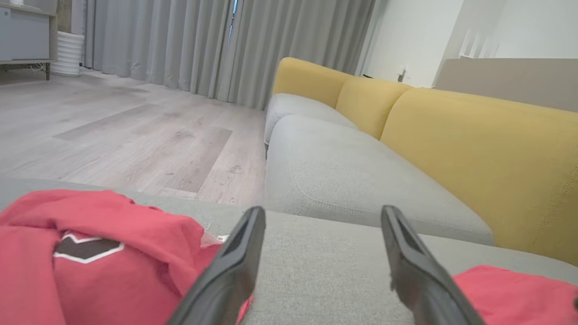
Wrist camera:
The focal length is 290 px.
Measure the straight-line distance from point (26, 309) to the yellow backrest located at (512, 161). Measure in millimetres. roughly 960 millimetres
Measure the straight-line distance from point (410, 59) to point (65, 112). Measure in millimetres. roughly 2276 millimetres
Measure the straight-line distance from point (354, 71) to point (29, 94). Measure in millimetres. roughly 2967 millimetres
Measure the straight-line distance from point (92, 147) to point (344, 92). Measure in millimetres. roughly 1891 millimetres
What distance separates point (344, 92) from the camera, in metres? roughly 2.596 metres
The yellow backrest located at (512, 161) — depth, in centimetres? roughly 74.5 centimetres
